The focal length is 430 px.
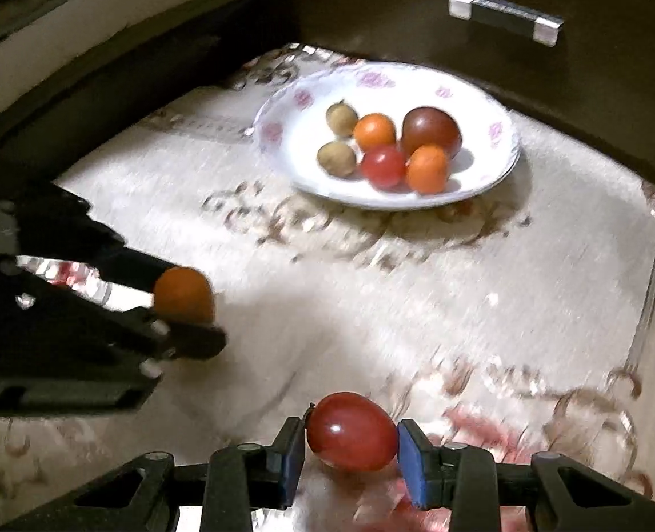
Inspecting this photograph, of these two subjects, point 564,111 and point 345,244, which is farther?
point 564,111

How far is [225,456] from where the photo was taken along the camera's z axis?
3.39 inches

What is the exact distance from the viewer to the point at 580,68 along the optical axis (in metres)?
0.27

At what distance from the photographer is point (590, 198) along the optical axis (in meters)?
0.27

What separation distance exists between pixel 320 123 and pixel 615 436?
289 millimetres

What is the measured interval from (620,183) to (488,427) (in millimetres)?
234

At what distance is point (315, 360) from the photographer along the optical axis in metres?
0.20

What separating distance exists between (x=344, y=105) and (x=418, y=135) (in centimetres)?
6.7

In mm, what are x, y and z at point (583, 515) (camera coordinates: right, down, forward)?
(44, 42, 54)

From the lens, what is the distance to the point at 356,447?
0.12 meters

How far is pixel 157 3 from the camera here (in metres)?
0.34

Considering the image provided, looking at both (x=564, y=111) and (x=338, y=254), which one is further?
(x=564, y=111)

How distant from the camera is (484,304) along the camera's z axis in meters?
0.22

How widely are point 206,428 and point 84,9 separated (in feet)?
1.18

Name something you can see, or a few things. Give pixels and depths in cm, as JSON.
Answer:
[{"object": "floral plate", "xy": [489, 175], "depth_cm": 24.8}, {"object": "red tomato", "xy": [352, 431], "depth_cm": 12.6}]

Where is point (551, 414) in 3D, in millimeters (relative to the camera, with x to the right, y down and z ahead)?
(107, 68, 172)

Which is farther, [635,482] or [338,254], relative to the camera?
[338,254]

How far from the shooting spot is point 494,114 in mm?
290
